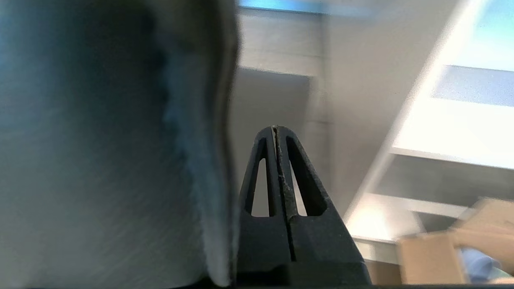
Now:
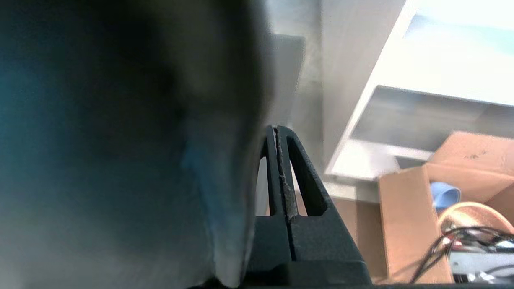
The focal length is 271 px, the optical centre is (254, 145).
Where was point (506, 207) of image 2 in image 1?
out of view
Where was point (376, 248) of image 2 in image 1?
out of view
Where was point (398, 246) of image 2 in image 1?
out of view
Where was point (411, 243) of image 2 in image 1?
out of view
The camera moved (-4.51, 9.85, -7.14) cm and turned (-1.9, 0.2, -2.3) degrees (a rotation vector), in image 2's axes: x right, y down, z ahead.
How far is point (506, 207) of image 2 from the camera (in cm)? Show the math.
In image 1: out of view, so can't triangulate
Depth by eye ≈ 66.8 cm
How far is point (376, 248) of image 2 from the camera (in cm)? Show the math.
In image 1: out of view, so can't triangulate
Depth by eye ≈ 78.6 cm
